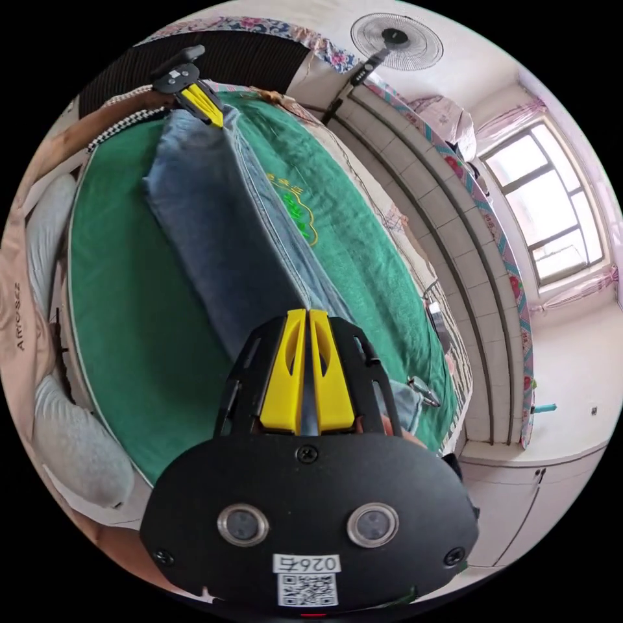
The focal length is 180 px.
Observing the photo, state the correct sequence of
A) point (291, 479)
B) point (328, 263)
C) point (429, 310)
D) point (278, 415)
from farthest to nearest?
point (429, 310), point (328, 263), point (278, 415), point (291, 479)

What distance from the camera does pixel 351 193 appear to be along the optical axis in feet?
1.66

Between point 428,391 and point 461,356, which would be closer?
point 428,391

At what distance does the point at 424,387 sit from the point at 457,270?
1.12 m

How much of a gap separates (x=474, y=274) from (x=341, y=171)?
46.71 inches

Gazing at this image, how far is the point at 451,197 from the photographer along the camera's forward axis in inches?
34.11

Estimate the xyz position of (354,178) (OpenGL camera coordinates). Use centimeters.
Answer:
(15.9, 53.5, -58.3)

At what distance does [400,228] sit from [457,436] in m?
0.94

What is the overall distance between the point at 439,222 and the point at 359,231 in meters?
1.05

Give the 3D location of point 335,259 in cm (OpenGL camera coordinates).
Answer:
(5.5, 13.8, -42.6)

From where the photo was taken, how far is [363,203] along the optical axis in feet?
1.72

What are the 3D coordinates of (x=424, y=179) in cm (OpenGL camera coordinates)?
(78.8, 97.0, -93.4)

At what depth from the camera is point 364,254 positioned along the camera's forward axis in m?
0.47

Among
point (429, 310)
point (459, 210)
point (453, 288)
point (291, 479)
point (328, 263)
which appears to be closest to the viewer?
point (291, 479)

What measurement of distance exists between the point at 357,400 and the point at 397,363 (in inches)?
17.95

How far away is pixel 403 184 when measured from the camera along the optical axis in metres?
1.06

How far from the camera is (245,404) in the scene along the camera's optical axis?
64mm

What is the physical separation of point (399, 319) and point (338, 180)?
47.5 cm

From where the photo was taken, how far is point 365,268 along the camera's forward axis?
46.3 centimetres

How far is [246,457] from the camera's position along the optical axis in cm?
4.3

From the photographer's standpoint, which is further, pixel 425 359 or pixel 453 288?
pixel 453 288

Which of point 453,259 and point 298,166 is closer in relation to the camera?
point 298,166

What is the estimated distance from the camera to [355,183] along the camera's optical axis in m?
0.58
